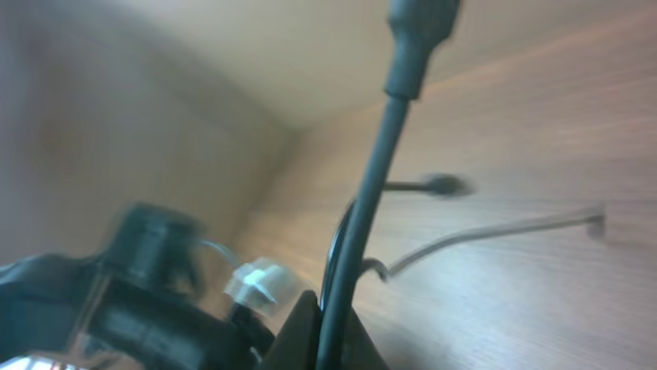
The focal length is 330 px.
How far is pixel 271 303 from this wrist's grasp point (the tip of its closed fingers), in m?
0.231

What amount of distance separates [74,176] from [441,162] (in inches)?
30.62

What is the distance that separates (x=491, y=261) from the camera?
0.305 m

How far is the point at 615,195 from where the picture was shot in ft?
0.837

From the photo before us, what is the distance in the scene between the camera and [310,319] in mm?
73

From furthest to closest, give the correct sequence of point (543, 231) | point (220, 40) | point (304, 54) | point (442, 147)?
1. point (220, 40)
2. point (304, 54)
3. point (442, 147)
4. point (543, 231)

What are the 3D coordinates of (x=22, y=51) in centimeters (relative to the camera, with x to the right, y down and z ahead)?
(-64.6, -28.2, 70.4)

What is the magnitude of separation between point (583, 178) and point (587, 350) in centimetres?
13.8

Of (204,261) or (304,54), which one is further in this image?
(204,261)

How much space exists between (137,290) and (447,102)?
452 millimetres

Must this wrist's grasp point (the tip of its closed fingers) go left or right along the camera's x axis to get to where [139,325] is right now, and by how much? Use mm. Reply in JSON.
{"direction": "left", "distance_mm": 143}

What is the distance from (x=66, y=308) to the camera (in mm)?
239

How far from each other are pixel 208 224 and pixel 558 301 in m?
0.795

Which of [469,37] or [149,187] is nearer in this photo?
[469,37]

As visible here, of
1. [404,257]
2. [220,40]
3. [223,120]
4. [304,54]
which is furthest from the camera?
[223,120]

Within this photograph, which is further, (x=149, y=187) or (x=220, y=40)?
(x=149, y=187)

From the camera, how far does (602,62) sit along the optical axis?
327mm

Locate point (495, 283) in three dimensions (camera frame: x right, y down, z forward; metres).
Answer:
(0.150, 0.087, 0.292)

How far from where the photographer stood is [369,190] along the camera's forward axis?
0.072m

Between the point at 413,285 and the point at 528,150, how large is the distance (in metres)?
0.184

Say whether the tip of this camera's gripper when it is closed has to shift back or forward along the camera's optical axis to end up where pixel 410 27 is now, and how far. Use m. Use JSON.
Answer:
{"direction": "back", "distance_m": 0.029}

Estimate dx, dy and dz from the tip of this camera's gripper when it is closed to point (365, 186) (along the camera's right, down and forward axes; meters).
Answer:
(0.009, -0.034, -0.022)

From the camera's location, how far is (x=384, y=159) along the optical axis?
0.071 m

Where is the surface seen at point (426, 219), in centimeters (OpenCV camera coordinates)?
(12.1, 4.2, 39.8)

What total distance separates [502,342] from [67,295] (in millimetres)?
335

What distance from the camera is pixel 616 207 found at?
250 mm

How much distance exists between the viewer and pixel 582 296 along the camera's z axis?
237 millimetres
